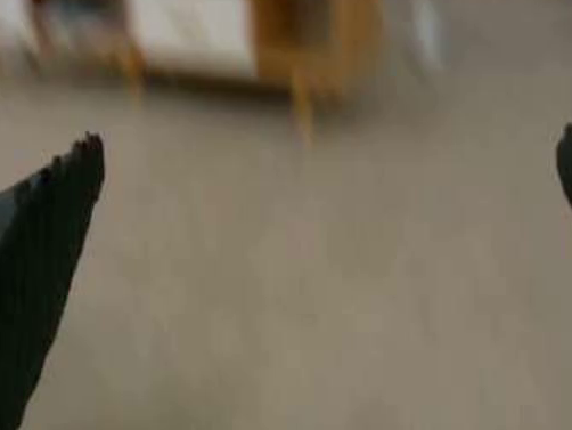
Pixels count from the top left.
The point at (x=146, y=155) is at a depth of 167.0 cm.
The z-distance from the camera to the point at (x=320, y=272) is 112.5 cm.
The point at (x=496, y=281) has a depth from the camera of 106.1 cm.
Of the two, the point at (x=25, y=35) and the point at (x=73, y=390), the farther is the point at (x=25, y=35).
